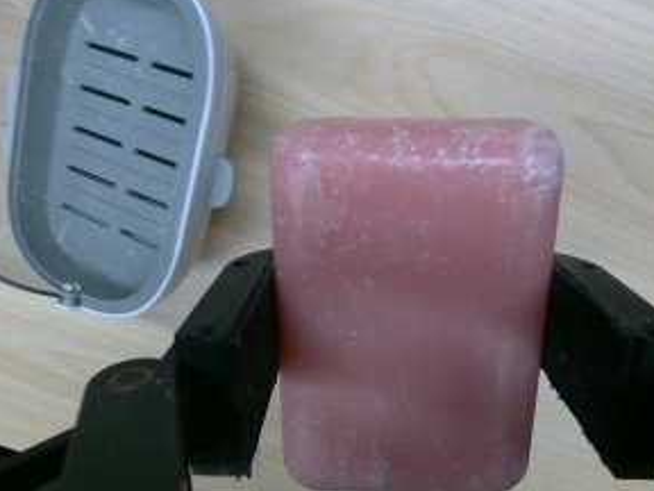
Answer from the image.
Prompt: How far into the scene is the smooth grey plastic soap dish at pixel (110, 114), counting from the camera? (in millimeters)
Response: 193 millimeters, roughly.

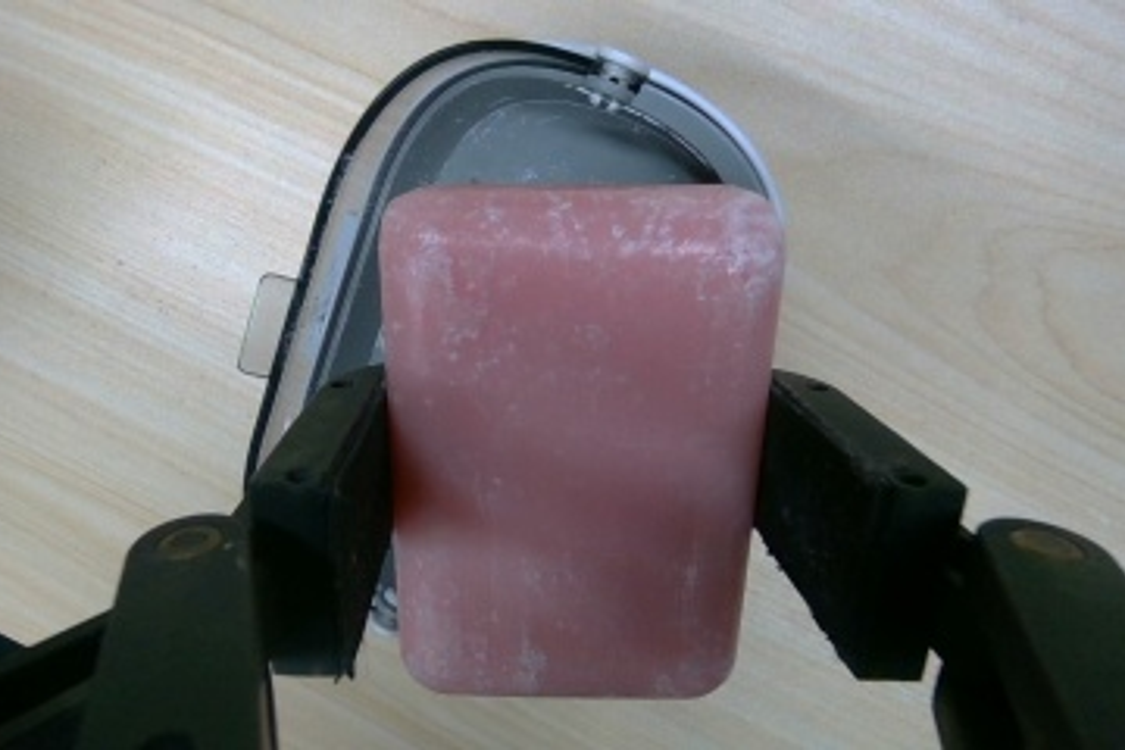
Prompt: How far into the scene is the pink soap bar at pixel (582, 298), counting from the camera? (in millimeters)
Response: 78 millimeters, roughly.

